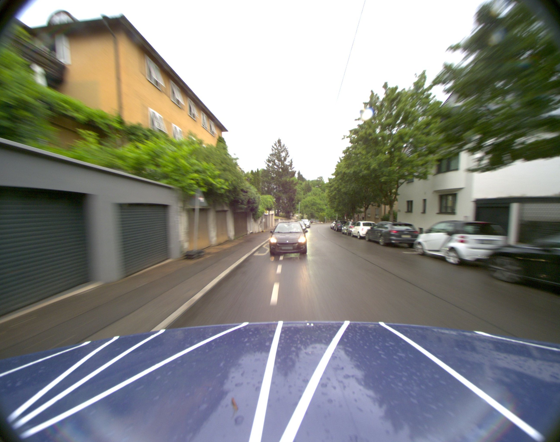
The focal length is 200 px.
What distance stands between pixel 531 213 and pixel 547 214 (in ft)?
2.54

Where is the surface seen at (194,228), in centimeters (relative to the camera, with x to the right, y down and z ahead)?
(-339, 20, 774)

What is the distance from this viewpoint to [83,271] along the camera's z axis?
14.1 ft

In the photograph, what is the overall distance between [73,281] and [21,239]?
1.32 m

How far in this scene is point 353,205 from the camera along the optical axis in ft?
98.0

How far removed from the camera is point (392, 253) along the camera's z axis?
947 cm

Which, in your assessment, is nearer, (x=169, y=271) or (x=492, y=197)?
(x=169, y=271)

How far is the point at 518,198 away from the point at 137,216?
17.6 metres

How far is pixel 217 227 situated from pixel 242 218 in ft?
16.4

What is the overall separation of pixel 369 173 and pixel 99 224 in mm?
14117

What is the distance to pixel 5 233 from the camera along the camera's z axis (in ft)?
10.2

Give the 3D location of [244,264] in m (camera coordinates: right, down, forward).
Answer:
(-1.40, 1.59, 7.58)

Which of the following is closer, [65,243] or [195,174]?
[65,243]

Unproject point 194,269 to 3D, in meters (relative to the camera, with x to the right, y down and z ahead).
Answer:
(-2.95, 1.58, 6.70)

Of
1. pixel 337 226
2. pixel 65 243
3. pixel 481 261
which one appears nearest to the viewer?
pixel 65 243

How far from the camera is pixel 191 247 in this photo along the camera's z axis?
882cm

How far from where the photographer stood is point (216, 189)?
359 inches

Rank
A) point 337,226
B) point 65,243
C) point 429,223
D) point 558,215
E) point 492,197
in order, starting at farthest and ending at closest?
point 337,226 → point 429,223 → point 492,197 → point 558,215 → point 65,243

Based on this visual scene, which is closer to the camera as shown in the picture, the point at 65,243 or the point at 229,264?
the point at 65,243

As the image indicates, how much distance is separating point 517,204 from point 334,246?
943 cm

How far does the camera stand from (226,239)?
13215 millimetres

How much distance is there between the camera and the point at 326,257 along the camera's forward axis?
27.5 feet

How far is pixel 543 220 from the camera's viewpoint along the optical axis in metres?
10.1
